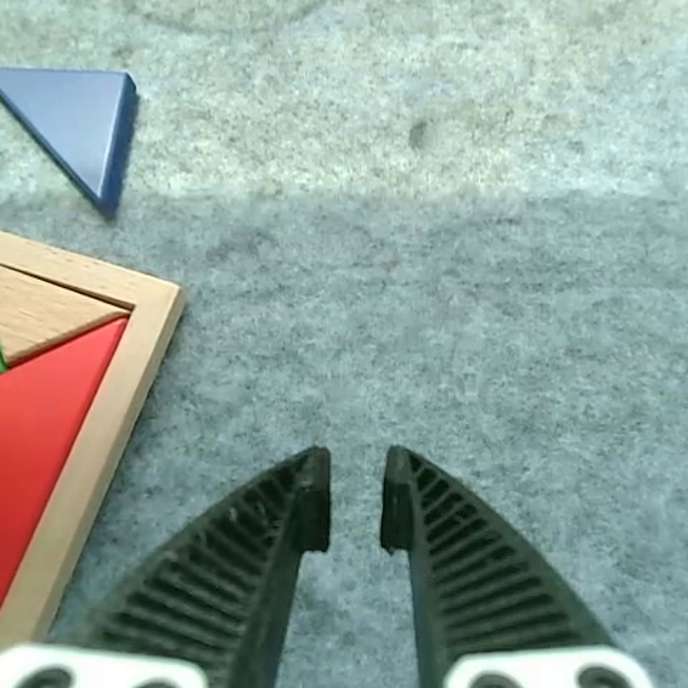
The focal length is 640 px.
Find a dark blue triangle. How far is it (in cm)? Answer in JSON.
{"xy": [79, 113], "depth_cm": 19.6}
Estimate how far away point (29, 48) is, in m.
0.22
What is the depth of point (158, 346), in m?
0.17
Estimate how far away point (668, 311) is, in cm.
18.7
